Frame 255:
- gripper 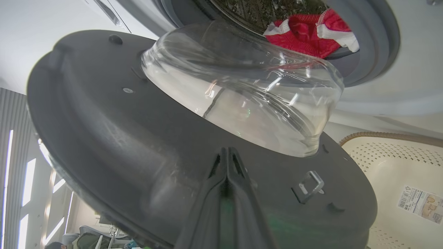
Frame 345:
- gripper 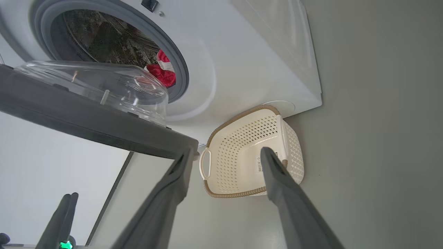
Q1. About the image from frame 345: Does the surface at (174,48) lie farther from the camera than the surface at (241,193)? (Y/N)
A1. N

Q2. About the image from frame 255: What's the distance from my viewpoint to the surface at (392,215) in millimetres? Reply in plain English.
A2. The surface at (392,215) sits about 392 millimetres away.

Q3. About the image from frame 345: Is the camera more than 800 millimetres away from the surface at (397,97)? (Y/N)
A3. N

